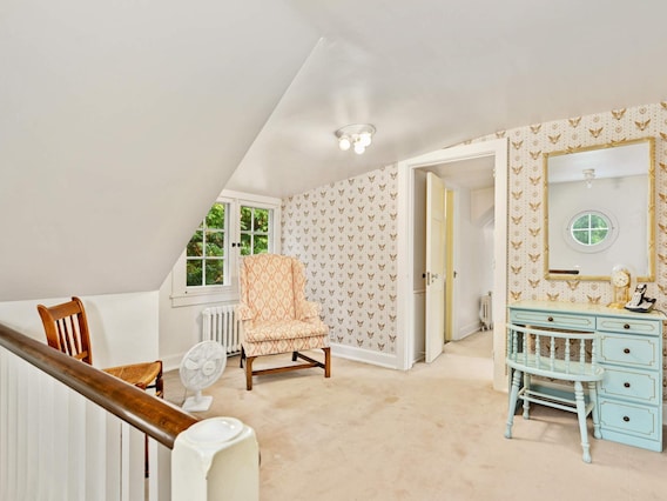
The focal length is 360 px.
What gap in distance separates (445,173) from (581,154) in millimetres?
1610

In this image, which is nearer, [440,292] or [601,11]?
[601,11]

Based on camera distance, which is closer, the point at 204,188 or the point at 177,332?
the point at 204,188

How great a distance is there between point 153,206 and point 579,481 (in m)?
2.70

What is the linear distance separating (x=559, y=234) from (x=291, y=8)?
96.6 inches

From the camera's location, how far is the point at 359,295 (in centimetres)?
389

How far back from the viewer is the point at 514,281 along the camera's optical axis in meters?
2.93

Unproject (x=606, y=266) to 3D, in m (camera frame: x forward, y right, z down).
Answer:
(2.54, 2.01, 0.12)

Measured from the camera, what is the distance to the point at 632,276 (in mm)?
2388

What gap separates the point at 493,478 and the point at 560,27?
7.22ft

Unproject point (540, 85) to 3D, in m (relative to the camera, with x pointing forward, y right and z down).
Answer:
(2.17, 1.29, -1.03)

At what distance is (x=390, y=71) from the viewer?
2.01m

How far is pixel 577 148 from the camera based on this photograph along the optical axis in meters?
2.65

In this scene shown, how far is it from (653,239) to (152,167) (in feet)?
10.5

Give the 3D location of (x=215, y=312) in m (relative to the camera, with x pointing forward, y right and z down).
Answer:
(3.77, -1.22, 0.64)

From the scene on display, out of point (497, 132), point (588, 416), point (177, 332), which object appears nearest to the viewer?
point (588, 416)

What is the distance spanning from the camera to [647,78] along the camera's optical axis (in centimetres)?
203

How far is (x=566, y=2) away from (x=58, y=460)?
2420mm

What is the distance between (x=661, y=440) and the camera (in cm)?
200

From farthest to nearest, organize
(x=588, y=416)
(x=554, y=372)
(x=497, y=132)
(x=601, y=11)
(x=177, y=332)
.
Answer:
1. (x=177, y=332)
2. (x=497, y=132)
3. (x=588, y=416)
4. (x=554, y=372)
5. (x=601, y=11)

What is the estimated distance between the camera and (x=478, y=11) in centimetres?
153

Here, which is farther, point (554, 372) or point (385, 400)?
point (385, 400)

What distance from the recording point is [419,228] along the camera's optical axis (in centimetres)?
390
